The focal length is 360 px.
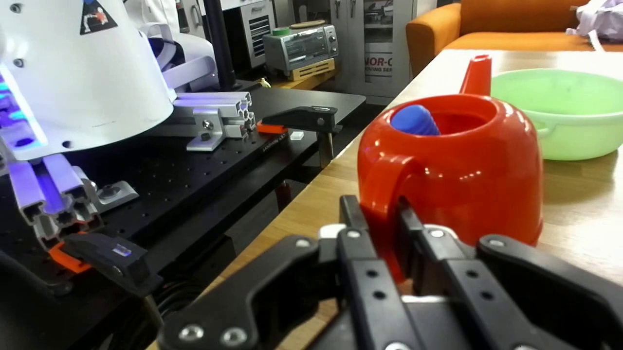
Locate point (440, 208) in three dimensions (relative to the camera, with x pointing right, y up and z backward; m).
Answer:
(0.062, -0.015, -0.170)

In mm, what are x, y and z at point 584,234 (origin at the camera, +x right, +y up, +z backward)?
(213, -45, -279)

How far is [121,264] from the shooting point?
0.218 metres

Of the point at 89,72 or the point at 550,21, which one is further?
the point at 550,21

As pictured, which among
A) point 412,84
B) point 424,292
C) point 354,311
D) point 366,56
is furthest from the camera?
point 366,56

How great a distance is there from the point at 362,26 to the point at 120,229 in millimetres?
2343

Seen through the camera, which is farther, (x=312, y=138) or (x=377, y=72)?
(x=377, y=72)

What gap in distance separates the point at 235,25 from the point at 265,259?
7.007 feet

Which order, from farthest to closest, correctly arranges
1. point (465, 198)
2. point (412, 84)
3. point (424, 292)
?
point (412, 84) → point (465, 198) → point (424, 292)

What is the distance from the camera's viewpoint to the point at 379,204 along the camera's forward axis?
152mm

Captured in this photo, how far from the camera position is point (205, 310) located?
0.291 ft

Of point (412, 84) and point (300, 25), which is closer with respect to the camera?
point (412, 84)

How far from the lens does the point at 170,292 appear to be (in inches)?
10.61

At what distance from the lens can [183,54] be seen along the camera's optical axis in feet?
2.062

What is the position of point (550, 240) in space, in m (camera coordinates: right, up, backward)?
(0.185, -0.050, -0.276)

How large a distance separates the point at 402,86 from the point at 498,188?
7.997 feet

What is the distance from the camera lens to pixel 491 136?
168 mm

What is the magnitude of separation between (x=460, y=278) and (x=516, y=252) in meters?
0.033

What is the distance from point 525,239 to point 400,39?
7.731 ft

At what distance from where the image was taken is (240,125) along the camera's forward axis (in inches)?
16.91

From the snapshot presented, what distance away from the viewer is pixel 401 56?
7.732ft

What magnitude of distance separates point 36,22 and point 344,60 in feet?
7.745

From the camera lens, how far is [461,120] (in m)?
0.214
